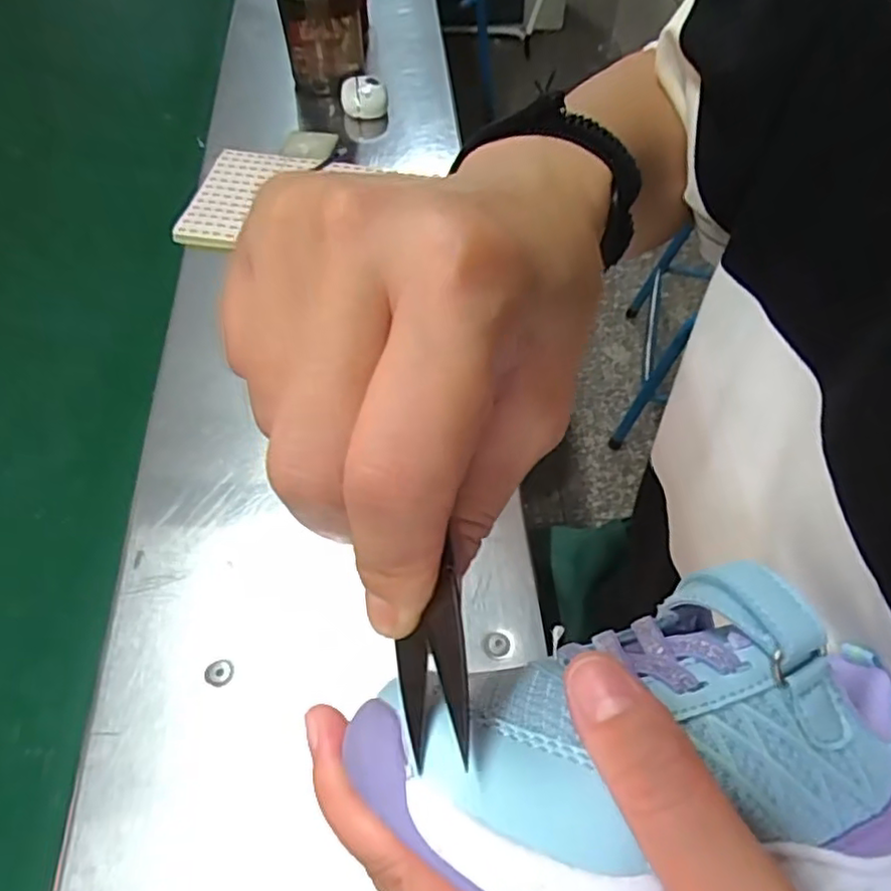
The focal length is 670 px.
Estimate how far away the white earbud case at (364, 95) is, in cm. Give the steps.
Edge pixels: (339, 98), (388, 98)
Physical size ≈ 4.7 cm
Apparent size = 388 - 339 = 49 px
Distance = focal length · physical size / apparent size = 670 · 4.7 / 49 = 64.3 cm
